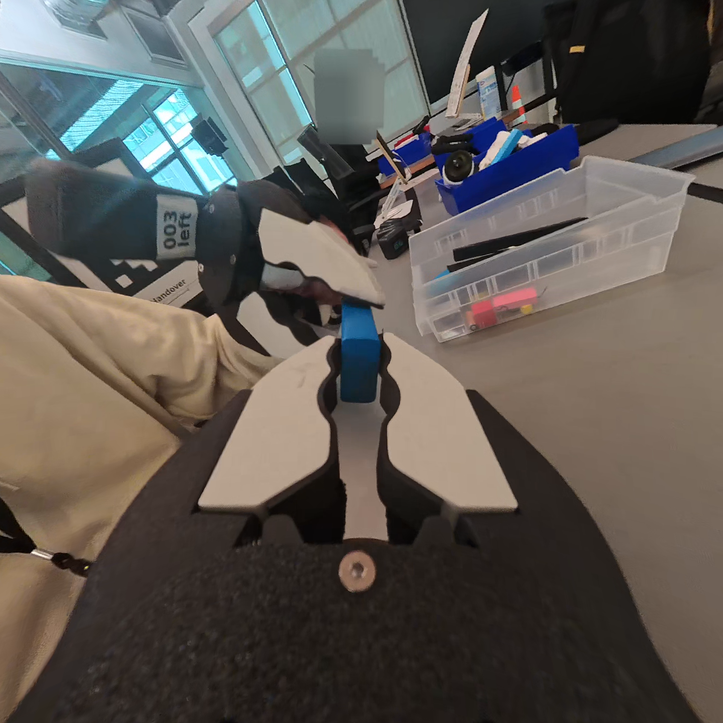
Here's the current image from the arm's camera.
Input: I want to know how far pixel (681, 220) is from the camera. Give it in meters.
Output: 0.404
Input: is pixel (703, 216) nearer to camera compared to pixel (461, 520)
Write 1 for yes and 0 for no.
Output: 0
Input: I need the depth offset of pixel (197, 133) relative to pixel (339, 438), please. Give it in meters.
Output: 2.729
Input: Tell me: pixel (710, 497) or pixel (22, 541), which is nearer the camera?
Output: pixel (710, 497)
